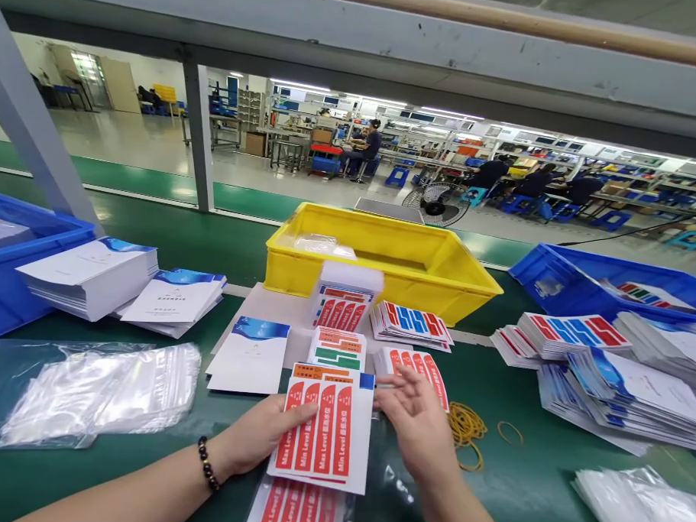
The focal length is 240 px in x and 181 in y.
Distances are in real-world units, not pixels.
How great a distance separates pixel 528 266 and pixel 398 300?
627 mm

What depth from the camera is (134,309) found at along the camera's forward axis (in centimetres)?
32.9

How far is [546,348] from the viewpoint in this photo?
0.526 m

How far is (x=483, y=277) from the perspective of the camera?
558 mm

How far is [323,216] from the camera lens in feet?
2.418

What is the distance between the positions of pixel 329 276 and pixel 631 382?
0.532m

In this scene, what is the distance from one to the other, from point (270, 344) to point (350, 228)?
0.518 meters

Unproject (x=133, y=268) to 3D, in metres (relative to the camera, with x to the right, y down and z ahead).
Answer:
(-0.350, 0.016, 0.348)

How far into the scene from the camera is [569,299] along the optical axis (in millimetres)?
760

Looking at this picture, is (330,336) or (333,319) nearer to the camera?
(330,336)

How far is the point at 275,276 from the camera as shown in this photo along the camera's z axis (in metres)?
0.515

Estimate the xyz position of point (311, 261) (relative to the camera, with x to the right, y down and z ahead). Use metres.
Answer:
(-0.075, 0.000, 0.475)

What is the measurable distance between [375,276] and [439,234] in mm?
413

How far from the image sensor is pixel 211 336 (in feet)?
1.344

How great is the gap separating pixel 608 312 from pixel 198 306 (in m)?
0.904

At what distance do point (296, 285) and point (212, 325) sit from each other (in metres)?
0.198

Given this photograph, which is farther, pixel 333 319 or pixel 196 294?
pixel 333 319

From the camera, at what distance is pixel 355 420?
276 millimetres

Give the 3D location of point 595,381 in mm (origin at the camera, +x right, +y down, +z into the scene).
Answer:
(390, 257, 454)

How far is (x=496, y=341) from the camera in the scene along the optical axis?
0.595 meters
